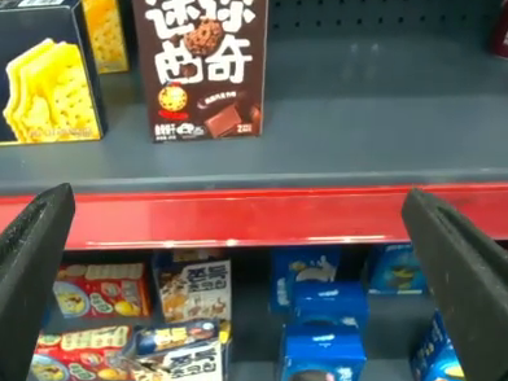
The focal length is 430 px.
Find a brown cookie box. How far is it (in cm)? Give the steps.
Pixel: (200, 22)
Edge pixels: (140, 64), (263, 64)
Span in pixels = 263 − 140 = 123 px
Real span ≈ 8.6 cm
Distance from the camera = focal length × real span ÷ span in pixels = 430 × 8.6 ÷ 123 = 30.1 cm
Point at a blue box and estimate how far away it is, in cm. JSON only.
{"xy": [303, 263], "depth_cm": 61.1}
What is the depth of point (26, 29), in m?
0.285
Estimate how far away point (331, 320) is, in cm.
53.9
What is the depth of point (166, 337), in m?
0.491
